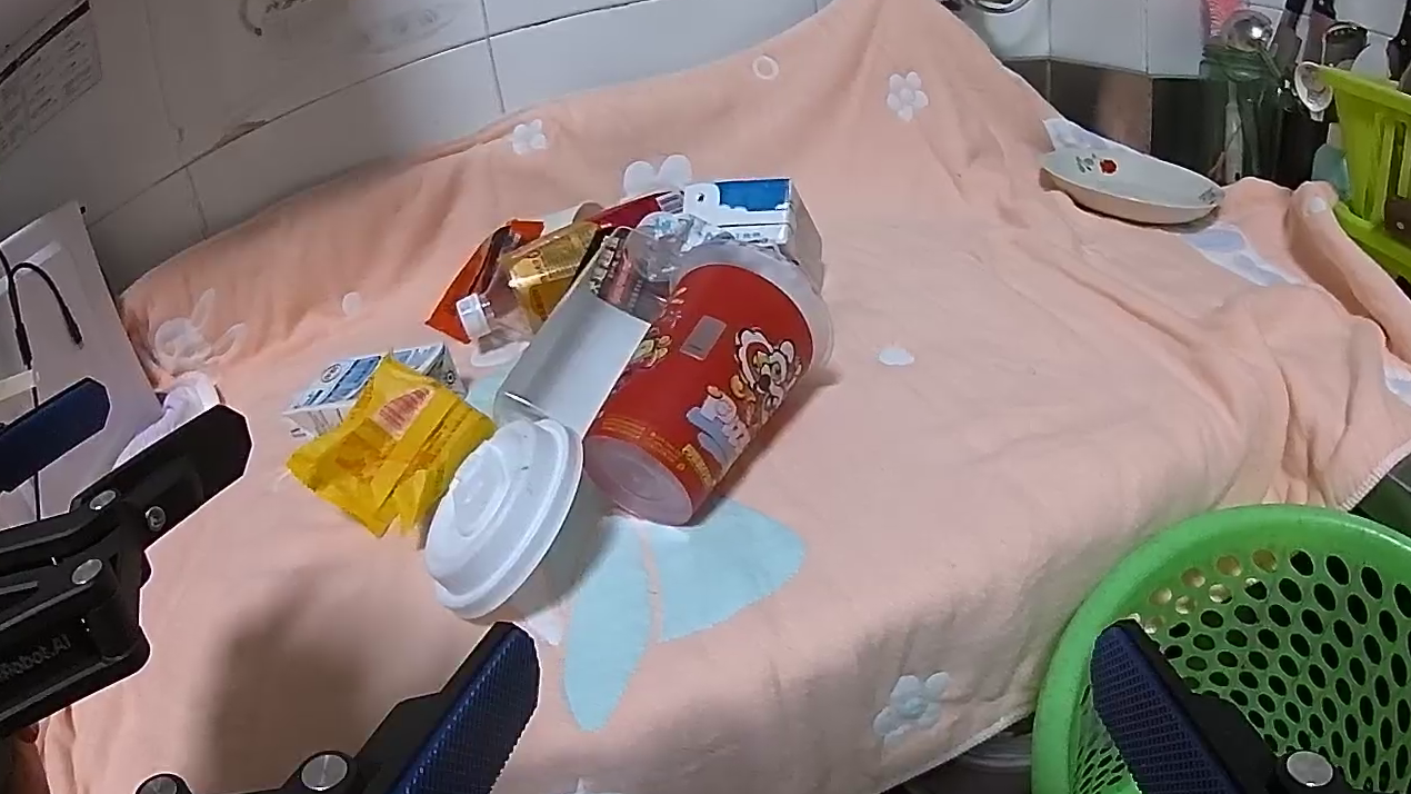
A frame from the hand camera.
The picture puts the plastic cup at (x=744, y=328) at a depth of 294 mm.
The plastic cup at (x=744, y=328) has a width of 65 mm.
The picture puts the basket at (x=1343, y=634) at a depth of 284 mm.
